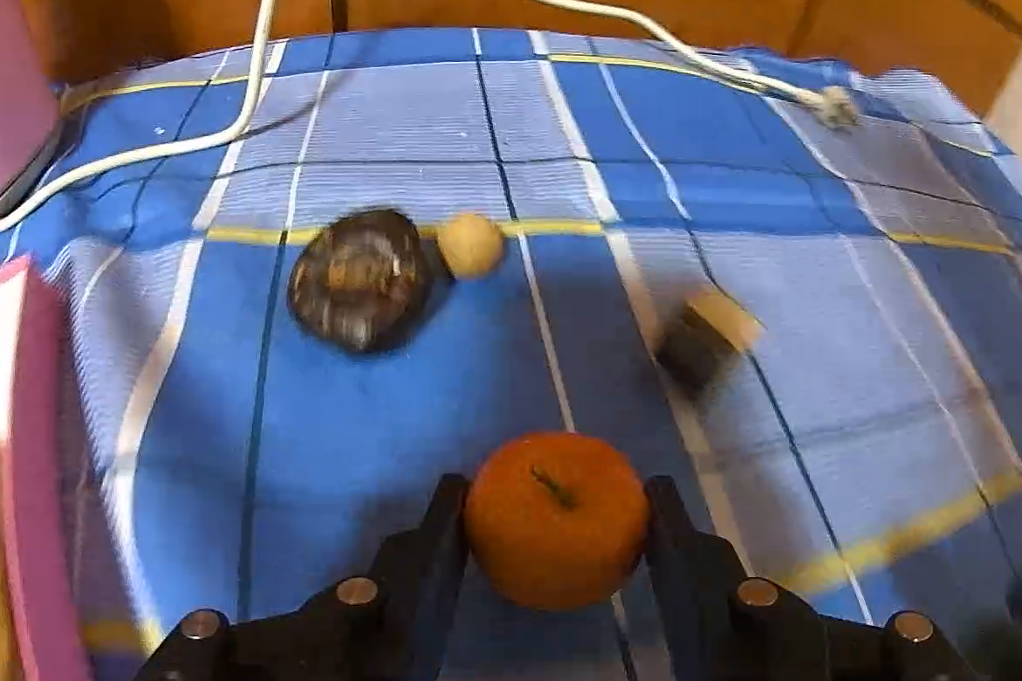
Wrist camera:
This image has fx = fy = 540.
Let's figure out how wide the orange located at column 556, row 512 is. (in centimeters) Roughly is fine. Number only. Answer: 3
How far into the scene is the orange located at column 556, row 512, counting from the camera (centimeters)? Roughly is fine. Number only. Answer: 9
